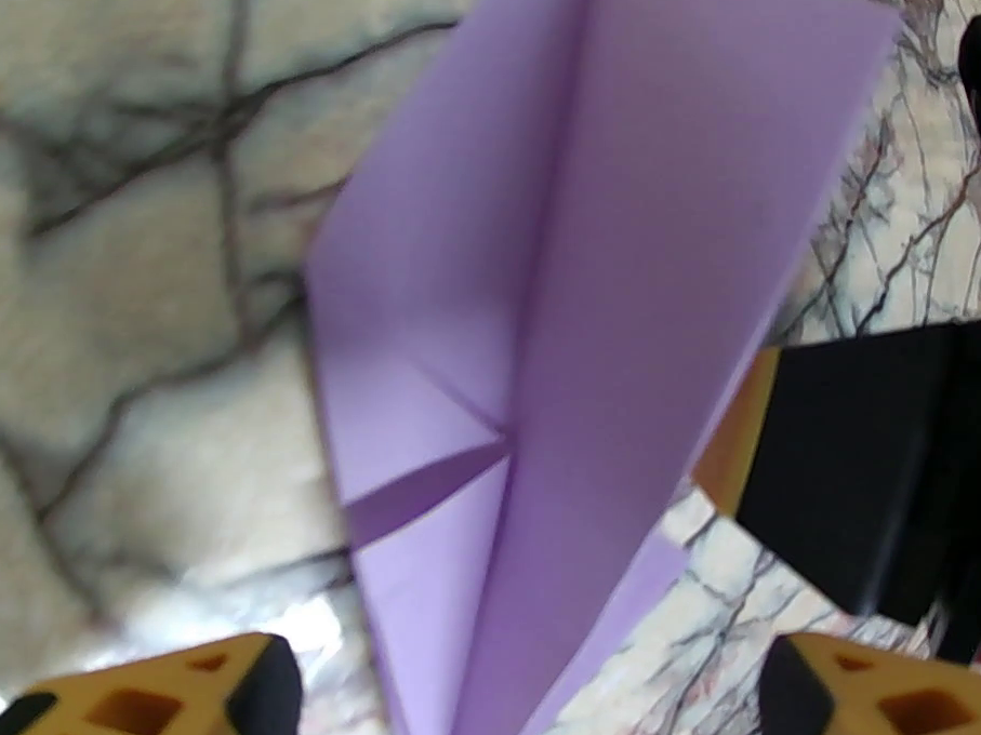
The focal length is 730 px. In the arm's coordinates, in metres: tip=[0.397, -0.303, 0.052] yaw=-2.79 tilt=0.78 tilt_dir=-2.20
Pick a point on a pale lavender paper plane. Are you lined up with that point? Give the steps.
Pale lavender paper plane: pixel (549, 270)
Spot straight below the gripper: (346, 557)
Gap right in the image ~ 0.042 m
Gap up in the image ~ 0.052 m
Image right, in the arm's axes = (cos(yaw), sin(yaw)) = (cos(-2.79), sin(-2.79)) = (-0.939, -0.344)
Image up, in the arm's axes = (-sin(yaw), cos(yaw)) = (0.344, -0.939)
Move = gap right * image right + gap up * image up = 0.042 * (-0.939, -0.344) + 0.052 * (0.344, -0.939) = (-0.022, -0.063) m
Target = tip + move = (0.397, -0.303) + (-0.022, -0.063) = (0.375, -0.366) m
Length of the move = sqrt((-0.022)**2 + (-0.063)**2) = 0.067 m
Lined up (within 0.02 m)? 0.067 >= 0.02, so no
